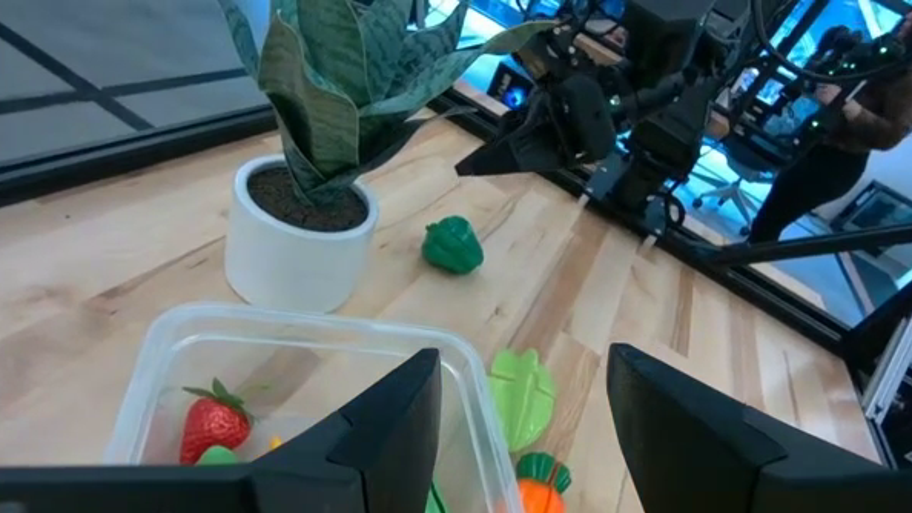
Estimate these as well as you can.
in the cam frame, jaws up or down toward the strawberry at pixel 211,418 Down.
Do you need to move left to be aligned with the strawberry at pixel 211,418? Yes.
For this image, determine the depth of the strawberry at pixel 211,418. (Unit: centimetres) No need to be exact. 24 centimeters.
